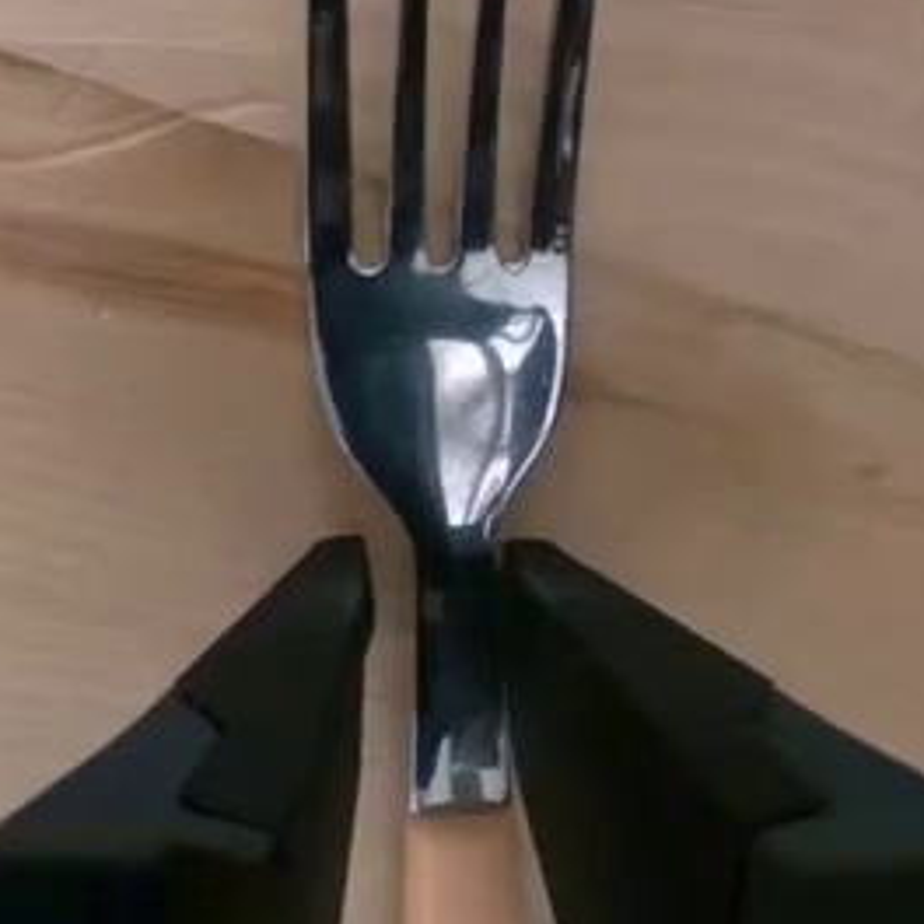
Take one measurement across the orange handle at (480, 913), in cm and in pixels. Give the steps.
Real size ≈ 1.3 cm
Endpoints: (400, 913), (526, 913)
Apparent size = 526 − 400 = 126 px
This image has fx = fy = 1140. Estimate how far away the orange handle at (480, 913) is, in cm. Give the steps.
Depth = focal length × real size / apparent size = 1140 × 1.3 / 126 = 11.8 cm
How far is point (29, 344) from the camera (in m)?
0.103
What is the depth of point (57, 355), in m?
0.104
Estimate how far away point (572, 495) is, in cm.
10.9
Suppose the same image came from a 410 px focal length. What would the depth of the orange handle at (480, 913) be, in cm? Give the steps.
Depth = focal length × real size / apparent size = 410 × 1.3 / 126 = 4.2 cm
